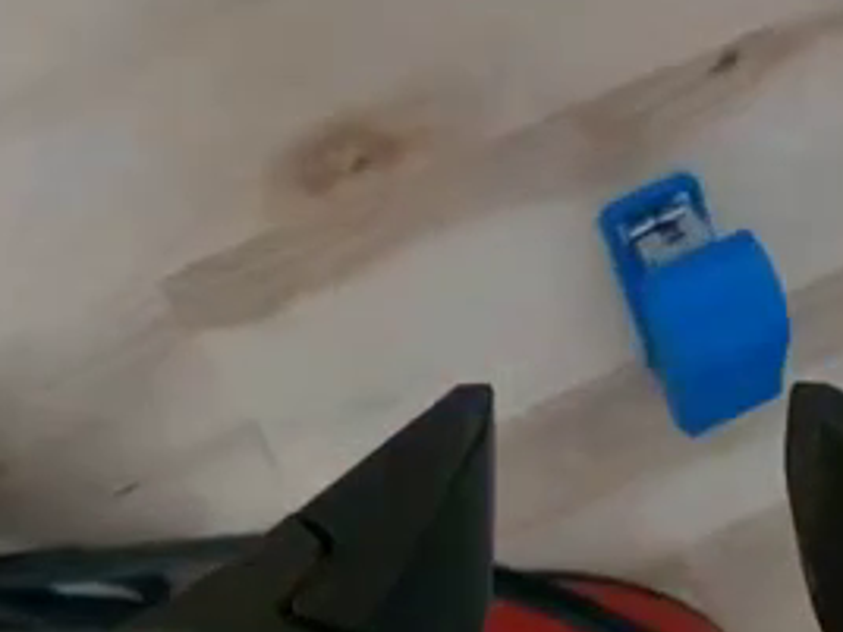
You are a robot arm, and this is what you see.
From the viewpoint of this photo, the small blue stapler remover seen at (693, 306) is 14.3 centimeters away.
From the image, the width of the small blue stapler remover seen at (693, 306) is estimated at 2.1 centimeters.
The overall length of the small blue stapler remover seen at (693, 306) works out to 3.7 centimeters.
